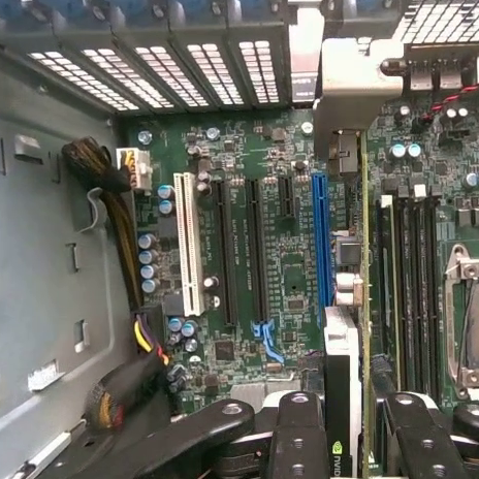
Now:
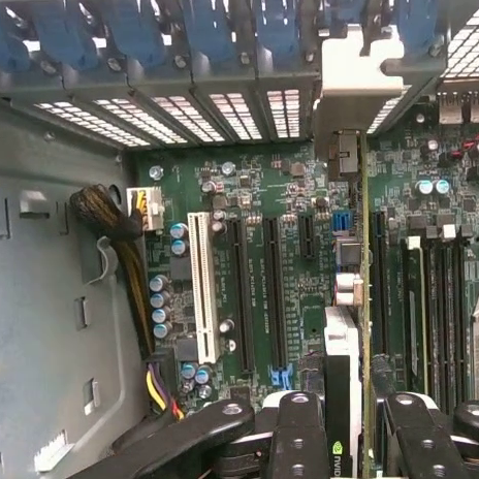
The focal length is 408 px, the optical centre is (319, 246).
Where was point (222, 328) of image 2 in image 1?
[206, 283]
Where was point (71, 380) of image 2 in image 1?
[62, 317]
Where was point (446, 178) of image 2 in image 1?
[418, 142]
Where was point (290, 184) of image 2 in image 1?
[271, 148]
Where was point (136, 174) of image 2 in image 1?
[126, 138]
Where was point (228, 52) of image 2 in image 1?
[201, 2]
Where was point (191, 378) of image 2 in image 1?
[177, 331]
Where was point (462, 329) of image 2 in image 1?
[435, 287]
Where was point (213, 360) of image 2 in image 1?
[197, 313]
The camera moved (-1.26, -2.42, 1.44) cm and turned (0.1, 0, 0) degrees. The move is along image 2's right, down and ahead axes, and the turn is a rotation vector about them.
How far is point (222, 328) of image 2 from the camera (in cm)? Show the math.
Match in image 1: (206, 283)
Lens distortion: small
Corrected for the turn = (206, 283) rotated by (-0.1, 0, 0) degrees = (206, 284)
Shift in y = 284 − 328 = -44 px
Pixels from centre = 284 − 246 = 38 px
Depth = (focal length × move down − pixels from centre × move ahead) / shift = (408 × (-2.42) − 38 × 1.44) / (-44) = (-987.36 − 54.72) / (-44) = -1042.08 / (-44) = 23.7 cm
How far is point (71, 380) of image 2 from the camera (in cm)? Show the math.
Match in image 1: (62, 317)
Lens distortion: small
Corrected for the turn = (62, 317) rotated by (-0.1, 0, 0) degrees = (62, 318)
Shift in y = 318 − 380 = -62 px
Pixels from centre = 318 − 246 = 72 px
Depth = (focal length × move down − pixels from centre × move ahead) / shift = (408 × (-2.42) − 72 × 1.44) / (-62) = (-987.36 − 103.68) / (-62) = -1091.04 / (-62) = 17.6 cm
